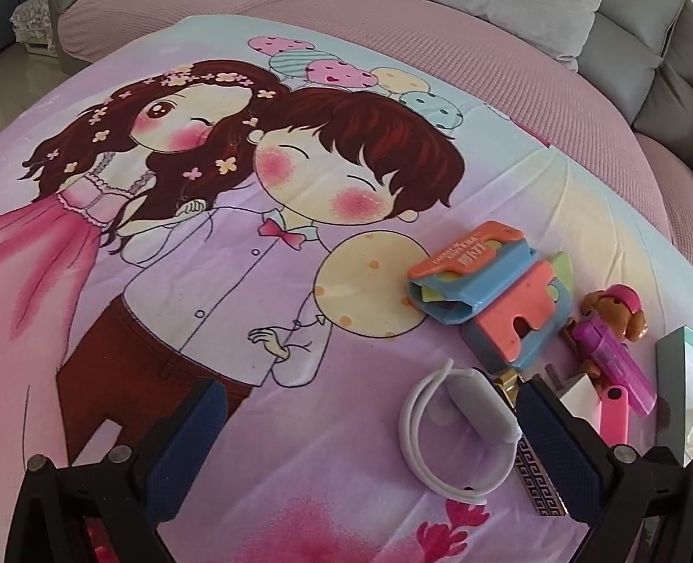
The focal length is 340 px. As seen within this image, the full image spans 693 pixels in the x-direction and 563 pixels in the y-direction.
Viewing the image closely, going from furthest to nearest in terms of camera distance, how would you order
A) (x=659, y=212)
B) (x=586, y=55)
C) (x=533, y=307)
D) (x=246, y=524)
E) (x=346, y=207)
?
(x=586, y=55) → (x=659, y=212) → (x=346, y=207) → (x=533, y=307) → (x=246, y=524)

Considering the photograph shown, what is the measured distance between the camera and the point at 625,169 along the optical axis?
1.123ft

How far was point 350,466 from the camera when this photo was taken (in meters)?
0.12

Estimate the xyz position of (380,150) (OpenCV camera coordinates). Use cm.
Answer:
(2.2, -8.7, 21.5)

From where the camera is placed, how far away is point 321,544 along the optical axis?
10.6cm

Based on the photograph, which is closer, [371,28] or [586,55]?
[371,28]

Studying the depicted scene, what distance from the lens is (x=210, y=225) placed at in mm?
171

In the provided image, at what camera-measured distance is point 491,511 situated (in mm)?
121

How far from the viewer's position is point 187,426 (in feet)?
0.26

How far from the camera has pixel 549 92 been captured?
1.253 ft

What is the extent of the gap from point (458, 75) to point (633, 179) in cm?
28.6

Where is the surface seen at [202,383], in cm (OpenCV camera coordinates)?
(-4.5, 3.2, 9.8)

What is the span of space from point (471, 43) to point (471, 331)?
0.49 metres

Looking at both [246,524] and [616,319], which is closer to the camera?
[246,524]

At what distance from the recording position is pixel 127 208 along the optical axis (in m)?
0.16

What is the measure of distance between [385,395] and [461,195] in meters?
0.14

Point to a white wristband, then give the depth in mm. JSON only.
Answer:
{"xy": [450, 436], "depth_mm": 139}

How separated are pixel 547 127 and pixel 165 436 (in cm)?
43.9
